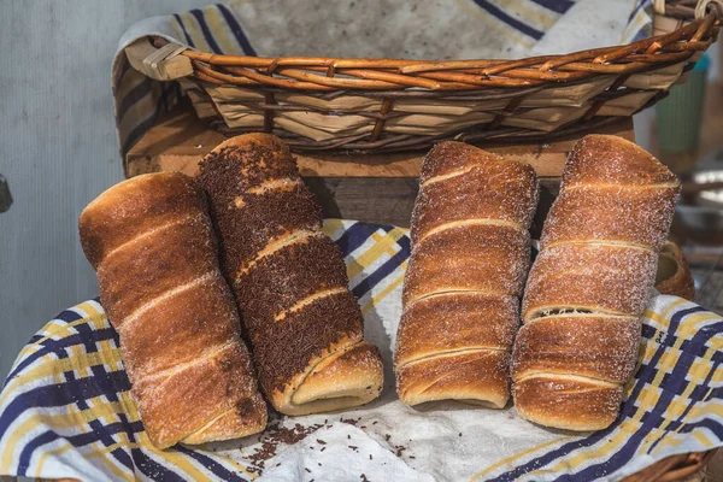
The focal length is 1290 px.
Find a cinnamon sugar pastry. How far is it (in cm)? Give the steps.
Location: (592, 284)
Opposite edges: (556, 427), (628, 142)
Span in pixels = √((628 − 556)² + (427 − 142)²) = 294 px
Actual span ≈ 23.8 cm
Distance = focal length × actual span / span in pixels = 1290 × 23.8 / 294 = 104.4 cm
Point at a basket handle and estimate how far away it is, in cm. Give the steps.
Location: (159, 60)
Opposite edges: (124, 51), (192, 69)
Span in pixels = √((192 − 124)² + (69 − 51)²) = 70 px
Actual span ≈ 6.1 cm
Distance = focal length × actual span / span in pixels = 1290 × 6.1 / 70 = 112.4 cm
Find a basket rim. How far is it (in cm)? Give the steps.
Location: (452, 68)
Opposite edges: (158, 43), (712, 39)
Span in pixels = √((712 − 158)² + (43 − 39)²) = 554 px
Actual span ≈ 46.7 cm
Distance = focal length × actual span / span in pixels = 1290 × 46.7 / 554 = 108.7 cm
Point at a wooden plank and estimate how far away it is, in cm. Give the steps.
Location: (198, 140)
Opposite edges: (133, 151), (632, 136)
Span in pixels = √((632 − 133)² + (151 − 136)²) = 499 px
Actual span ≈ 46.9 cm
Distance = focal length × actual span / span in pixels = 1290 × 46.9 / 499 = 121.2 cm
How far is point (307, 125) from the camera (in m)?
1.156
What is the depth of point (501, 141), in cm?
120.1
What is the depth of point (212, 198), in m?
1.090
